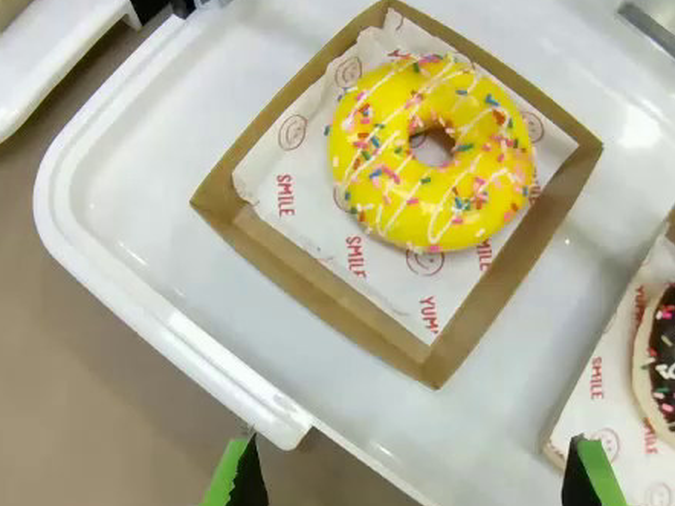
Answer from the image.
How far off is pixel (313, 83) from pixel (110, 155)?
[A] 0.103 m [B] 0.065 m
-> A
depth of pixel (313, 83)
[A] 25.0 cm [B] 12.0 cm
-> A
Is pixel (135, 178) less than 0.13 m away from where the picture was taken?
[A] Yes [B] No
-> B
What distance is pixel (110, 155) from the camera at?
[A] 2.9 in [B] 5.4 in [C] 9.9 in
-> C
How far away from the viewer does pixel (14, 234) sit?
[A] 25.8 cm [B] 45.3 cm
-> A
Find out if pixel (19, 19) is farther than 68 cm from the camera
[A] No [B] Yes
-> A
